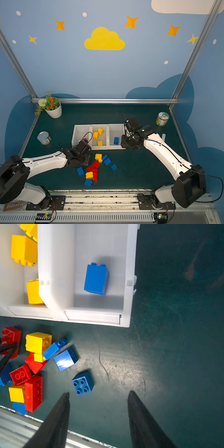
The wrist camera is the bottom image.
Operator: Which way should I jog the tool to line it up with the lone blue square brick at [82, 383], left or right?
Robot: Left for the lone blue square brick at [82, 383].
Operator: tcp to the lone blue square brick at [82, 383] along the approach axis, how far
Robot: Around 0.116m forward.
